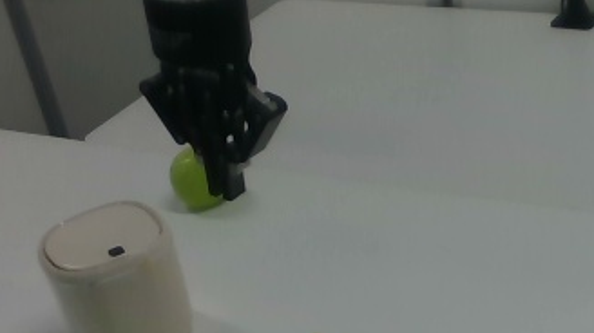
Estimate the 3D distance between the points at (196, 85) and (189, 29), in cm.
6.4
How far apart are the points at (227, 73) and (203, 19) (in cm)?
4.9
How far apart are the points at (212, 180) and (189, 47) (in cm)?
13.3
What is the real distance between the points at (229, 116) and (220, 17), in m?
0.085
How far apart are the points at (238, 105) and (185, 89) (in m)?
0.043
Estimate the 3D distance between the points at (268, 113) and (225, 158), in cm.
6.5
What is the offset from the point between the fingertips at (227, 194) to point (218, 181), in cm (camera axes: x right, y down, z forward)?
-0.6, -1.0, -0.6
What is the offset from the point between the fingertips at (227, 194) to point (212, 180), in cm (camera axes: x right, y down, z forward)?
-1.0, -1.1, -1.3
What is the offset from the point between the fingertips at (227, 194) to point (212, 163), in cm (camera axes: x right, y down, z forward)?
-0.9, -2.4, -1.8
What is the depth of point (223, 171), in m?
0.882
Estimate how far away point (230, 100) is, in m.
0.838
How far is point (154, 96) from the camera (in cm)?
87.9
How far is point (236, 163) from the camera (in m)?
0.882
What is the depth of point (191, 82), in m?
0.850
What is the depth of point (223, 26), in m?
0.802
